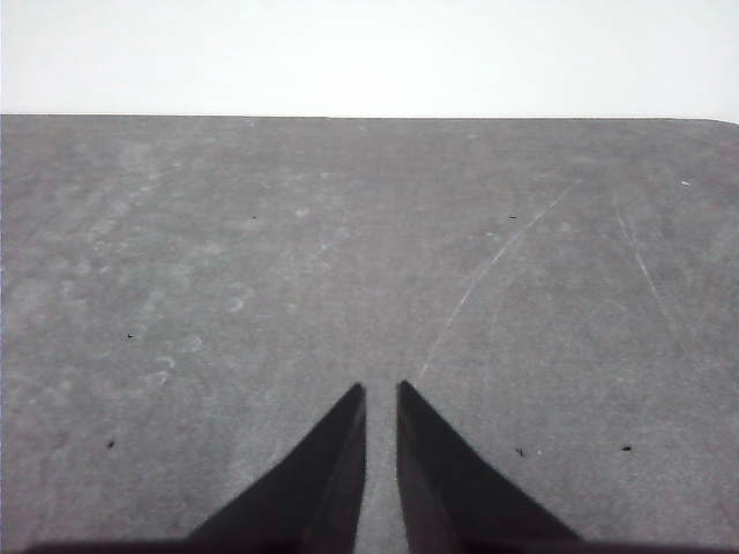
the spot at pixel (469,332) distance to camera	32.5 cm.
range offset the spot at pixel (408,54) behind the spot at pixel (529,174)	9.1 cm.
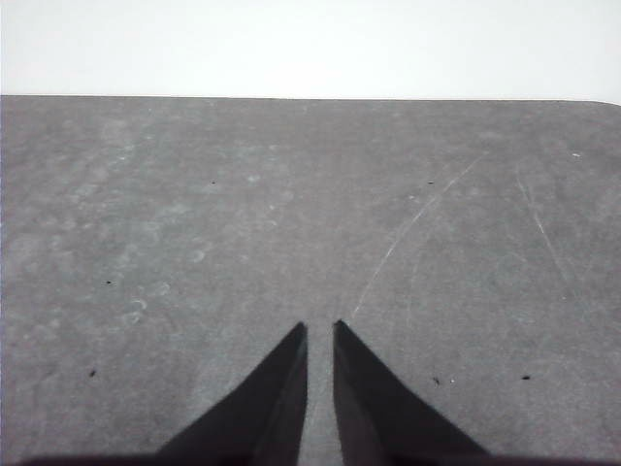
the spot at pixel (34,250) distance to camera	34.5 cm.
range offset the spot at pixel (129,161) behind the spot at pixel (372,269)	15.0 cm.
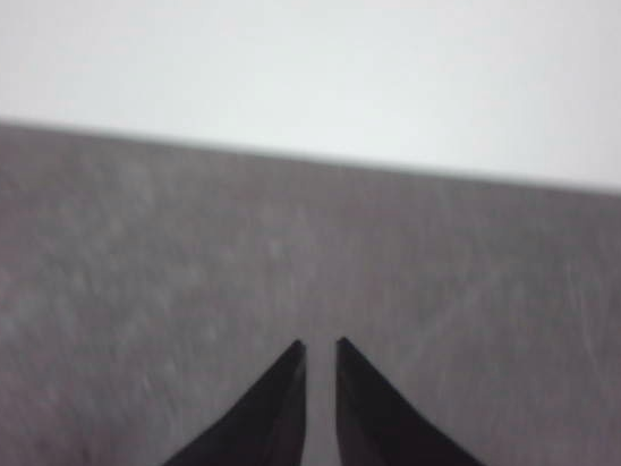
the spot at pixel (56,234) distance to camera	47.7 cm.
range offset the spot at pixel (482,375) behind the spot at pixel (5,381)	4.8 cm.
